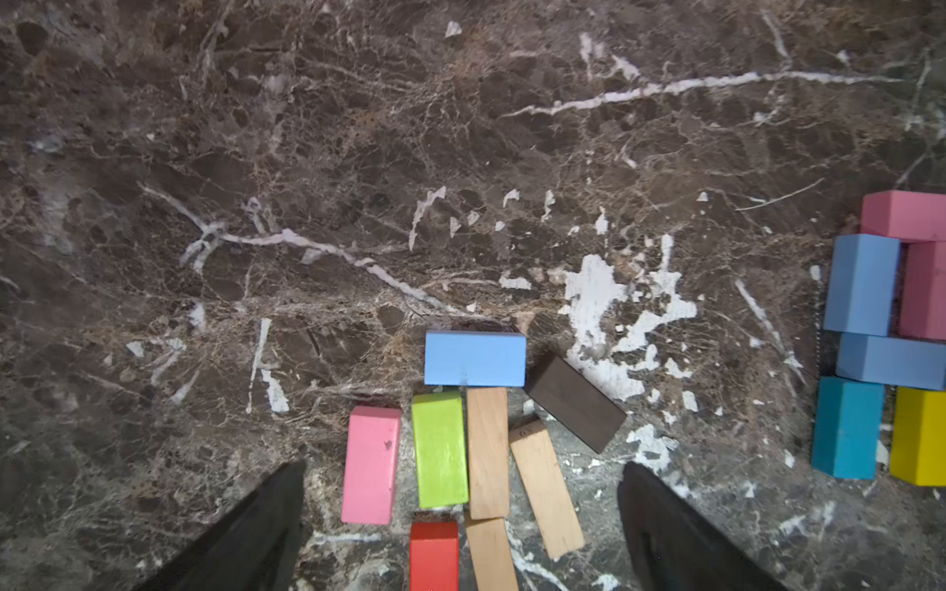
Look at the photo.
how far is the hand from the spare light blue block near 474,358 at the finger tips
A. 10 cm B. 16 cm
Answer: A
Determine the left-right offset of the spare pink block near 371,466 from the fingertips.
A. left: 5 cm B. right: 5 cm
Answer: A
How should I move — left/right, up/down — so the gripper aims at the red block near 434,555?
A. left: 2 cm, then down: 13 cm B. left: 2 cm, then up: 13 cm
Answer: A
Is the tan block near 488,453 left or right of the robot hand?
A. left B. right
Answer: B
What direction, left or right, puts the gripper in line with the dark brown block near 573,404?
A. right B. left
Answer: A
Measure how far the green block near 440,449 is from the gripper's fingertips.
A. 23 cm B. 11 cm
Answer: B
how far do the fingers have to go forward to get to the dark brown block near 573,404
A. 29 cm B. 9 cm C. 16 cm
Answer: B
If the gripper moves 3 cm in the direction it points, is it still short of the tan block near 488,453, or not?
A. No B. Yes
Answer: B
